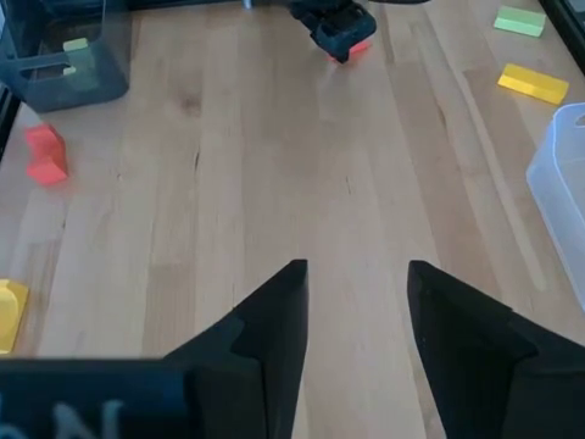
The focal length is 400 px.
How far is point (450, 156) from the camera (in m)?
0.439
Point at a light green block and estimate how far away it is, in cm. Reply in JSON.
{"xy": [523, 22], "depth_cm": 52.1}
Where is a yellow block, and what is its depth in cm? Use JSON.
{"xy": [523, 79], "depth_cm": 47.2}
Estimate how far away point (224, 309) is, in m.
0.366
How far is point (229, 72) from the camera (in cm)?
50.9
